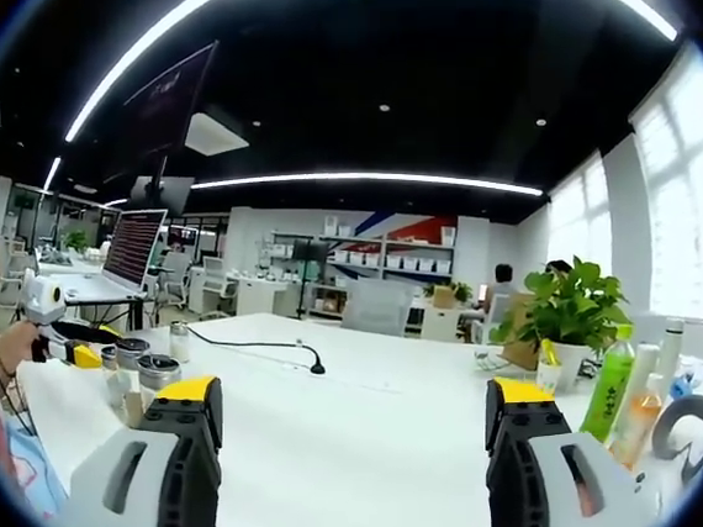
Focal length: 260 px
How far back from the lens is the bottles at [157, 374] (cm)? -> Looks like 19.5 cm.
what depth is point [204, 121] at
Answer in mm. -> Maybe 2264 mm.
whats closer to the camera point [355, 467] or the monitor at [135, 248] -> I'd say point [355, 467].
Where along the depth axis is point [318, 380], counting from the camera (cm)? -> It's about 54.4 cm away.
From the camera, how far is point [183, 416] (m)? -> About 0.067 m from the camera.
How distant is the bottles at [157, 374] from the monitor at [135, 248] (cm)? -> Roughly 60.7 cm.
